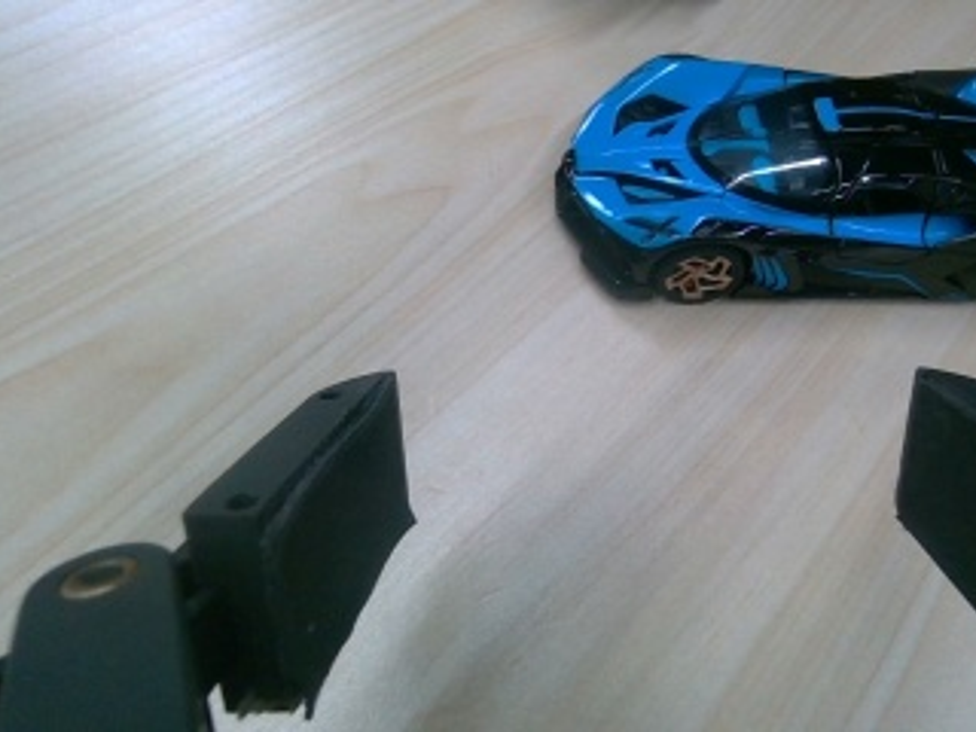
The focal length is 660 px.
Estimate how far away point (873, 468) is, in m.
0.155
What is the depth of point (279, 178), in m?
0.176
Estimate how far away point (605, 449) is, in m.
0.150
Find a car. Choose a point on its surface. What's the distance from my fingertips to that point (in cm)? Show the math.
Where the fingertips would meet: pixel (645, 410), depth ~ 11.4 cm
Car: pixel (858, 175), depth ~ 16.0 cm
Forward = object depth - fingertip depth = 16.0 - 11.4 = 4.6 cm
Right of the fingertips ~ 5.6 cm
Down from the fingertips ~ -5.4 cm
Total distance = sqrt(forward**2 + right**2 + down**2) = sqrt(4.6**2 + 5.6**2 + (-5.4)**2) = 9.0 cm
